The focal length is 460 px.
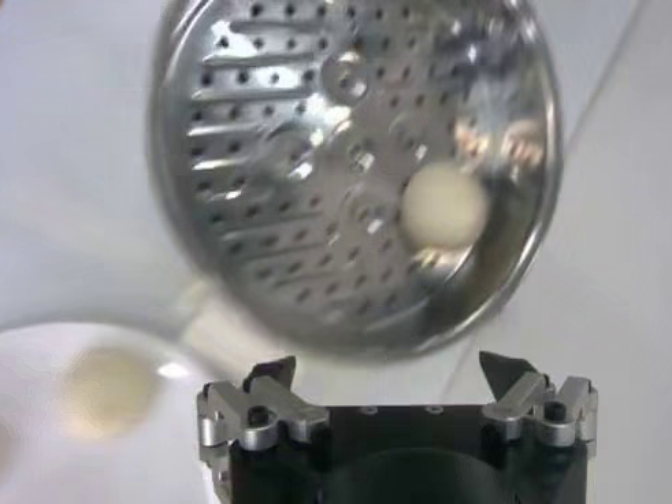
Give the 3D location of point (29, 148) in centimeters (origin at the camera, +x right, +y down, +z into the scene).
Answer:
(-25.9, -8.7, 40.5)

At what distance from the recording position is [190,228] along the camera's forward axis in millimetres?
307

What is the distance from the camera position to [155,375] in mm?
442

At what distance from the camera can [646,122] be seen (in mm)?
582

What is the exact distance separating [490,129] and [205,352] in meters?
0.346

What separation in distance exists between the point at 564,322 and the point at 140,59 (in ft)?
1.944

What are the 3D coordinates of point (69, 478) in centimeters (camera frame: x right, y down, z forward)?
(-24.4, 20.8, 43.1)

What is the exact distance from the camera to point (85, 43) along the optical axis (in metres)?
0.413

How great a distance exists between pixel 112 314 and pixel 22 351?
2.85 inches

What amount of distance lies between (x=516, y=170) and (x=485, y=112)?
5.8 cm

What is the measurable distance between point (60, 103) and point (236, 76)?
0.641 feet

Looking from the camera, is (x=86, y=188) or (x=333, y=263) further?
(x=86, y=188)

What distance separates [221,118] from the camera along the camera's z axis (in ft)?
1.019

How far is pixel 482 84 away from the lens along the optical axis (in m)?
0.371

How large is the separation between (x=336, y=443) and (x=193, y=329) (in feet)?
1.141

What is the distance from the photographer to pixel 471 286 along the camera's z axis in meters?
0.342

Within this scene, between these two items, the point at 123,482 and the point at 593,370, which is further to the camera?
the point at 593,370

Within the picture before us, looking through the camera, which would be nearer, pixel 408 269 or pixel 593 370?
pixel 408 269

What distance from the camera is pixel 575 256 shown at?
0.588 metres

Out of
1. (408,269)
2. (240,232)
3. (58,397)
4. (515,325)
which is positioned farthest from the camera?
(515,325)

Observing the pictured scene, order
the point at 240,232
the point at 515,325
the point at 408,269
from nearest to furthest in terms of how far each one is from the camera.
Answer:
the point at 240,232 < the point at 408,269 < the point at 515,325

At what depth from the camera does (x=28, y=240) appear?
41.0cm

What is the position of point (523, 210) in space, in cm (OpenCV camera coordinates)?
(14.5, -3.2, 34.1)
